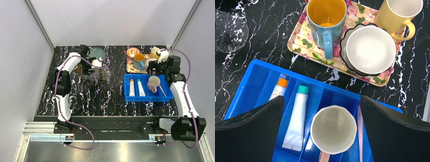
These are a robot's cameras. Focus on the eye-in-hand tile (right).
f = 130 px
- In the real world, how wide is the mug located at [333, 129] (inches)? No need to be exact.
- Roughly 3 inches.
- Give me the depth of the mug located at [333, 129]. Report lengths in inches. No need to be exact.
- Roughly 13 inches.
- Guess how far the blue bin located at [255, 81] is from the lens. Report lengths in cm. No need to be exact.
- Roughly 32 centimeters.
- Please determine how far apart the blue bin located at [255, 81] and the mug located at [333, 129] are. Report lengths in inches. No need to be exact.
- Roughly 9 inches.
